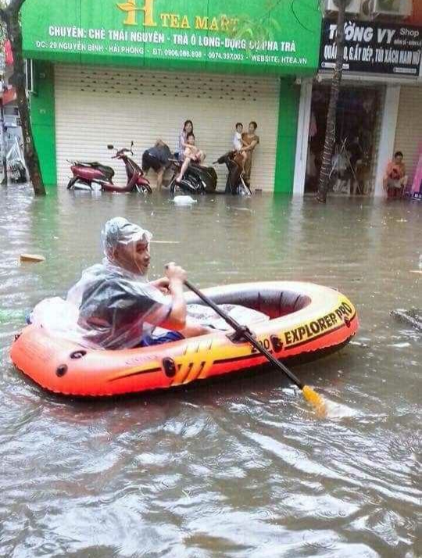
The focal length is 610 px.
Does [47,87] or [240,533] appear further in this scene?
[47,87]

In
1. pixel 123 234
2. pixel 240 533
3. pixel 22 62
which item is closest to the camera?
pixel 240 533

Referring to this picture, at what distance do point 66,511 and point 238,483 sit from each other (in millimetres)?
662

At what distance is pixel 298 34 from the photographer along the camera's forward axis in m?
13.6

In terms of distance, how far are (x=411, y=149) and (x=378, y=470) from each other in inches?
578

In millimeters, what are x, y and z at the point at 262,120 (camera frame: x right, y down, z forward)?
(1274, -3938, 15094)

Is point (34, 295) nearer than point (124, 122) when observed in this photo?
Yes

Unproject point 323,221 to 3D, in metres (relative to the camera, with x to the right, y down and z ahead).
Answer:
(1.80, -0.92, 9.75)

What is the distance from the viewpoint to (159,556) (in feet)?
6.35

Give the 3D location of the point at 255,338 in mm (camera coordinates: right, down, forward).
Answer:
(246, 323, 3324)

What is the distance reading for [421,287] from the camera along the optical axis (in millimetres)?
5477

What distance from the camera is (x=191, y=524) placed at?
2.10 metres

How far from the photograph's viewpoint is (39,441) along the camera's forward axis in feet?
8.73

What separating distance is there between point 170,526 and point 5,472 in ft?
2.46

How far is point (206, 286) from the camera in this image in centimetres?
524

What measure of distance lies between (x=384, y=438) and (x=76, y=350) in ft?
5.14

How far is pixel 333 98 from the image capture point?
1200cm

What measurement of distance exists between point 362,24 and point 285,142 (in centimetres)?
319

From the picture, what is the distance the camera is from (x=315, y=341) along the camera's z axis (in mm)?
3523

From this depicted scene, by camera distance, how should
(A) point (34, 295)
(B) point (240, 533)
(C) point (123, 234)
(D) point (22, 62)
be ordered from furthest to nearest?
(D) point (22, 62) > (A) point (34, 295) > (C) point (123, 234) > (B) point (240, 533)

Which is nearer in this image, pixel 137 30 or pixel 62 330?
pixel 62 330

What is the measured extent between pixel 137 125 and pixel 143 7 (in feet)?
8.77

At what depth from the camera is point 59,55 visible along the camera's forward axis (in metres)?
13.2
